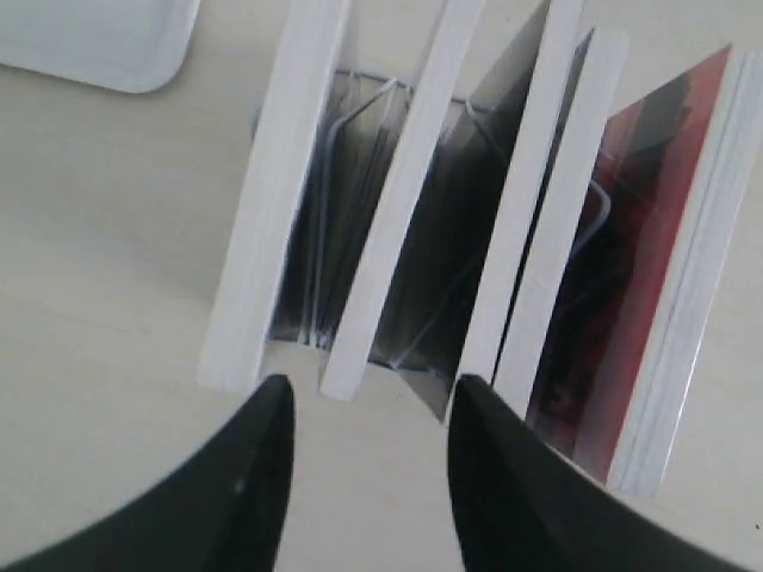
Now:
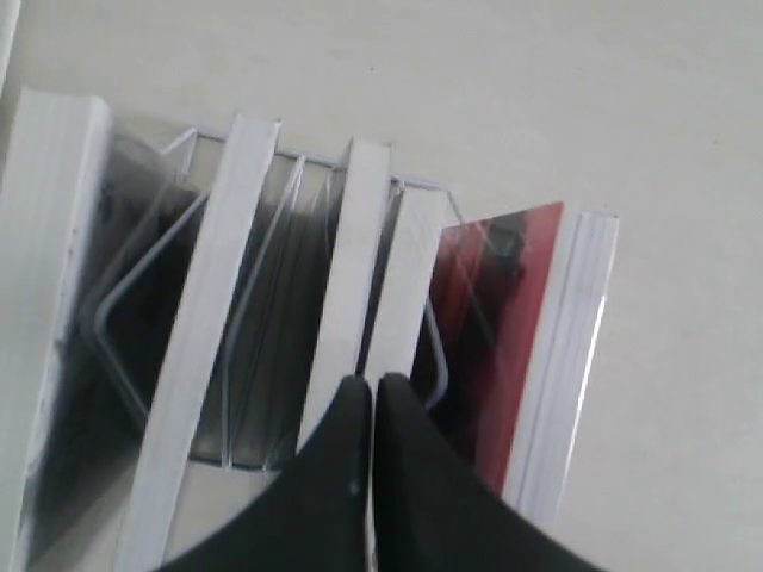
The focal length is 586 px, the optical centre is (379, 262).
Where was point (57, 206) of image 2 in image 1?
[325, 21]
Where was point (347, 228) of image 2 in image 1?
[546, 50]
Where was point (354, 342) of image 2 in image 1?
[547, 142]
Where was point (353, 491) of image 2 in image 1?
on the gripper
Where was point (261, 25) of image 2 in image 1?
out of view
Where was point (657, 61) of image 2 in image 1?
out of view
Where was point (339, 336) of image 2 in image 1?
[534, 136]
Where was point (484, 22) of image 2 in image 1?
out of view
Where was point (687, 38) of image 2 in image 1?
out of view
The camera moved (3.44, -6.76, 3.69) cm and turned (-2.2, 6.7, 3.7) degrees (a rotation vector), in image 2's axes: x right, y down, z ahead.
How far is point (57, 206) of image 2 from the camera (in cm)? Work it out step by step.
In image 1: (325, 21)
Lens distortion: small
With the camera's turn undone = (325, 21) rotated by (2.2, -6.7, -3.7) degrees = (236, -4)
Disparity in y = -4 − 206 = -210 px
Pixels from centre = -4 − 262 = -266 px
Depth = (focal length × move down − pixels from centre × move ahead) / disparity = (586 × (-6.76) − (-266) × 3.69) / (-210) = (-3961.36 − (-981.54)) / (-210) = -2979.82 / (-210) = 14.2 cm
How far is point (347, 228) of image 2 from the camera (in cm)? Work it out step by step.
In image 1: (546, 50)
Lens distortion: small
With the camera's turn undone = (546, 50) rotated by (2.2, -6.7, -3.7) degrees = (461, 22)
Disparity in y = 22 − 228 = -206 px
Pixels from centre = 22 − 262 = -240 px
Depth = (focal length × move down − pixels from centre × move ahead) / disparity = (586 × (-6.76) − (-240) × 3.69) / (-206) = (-3961.36 − (-885.6)) / (-206) = -3075.76 / (-206) = 14.9 cm
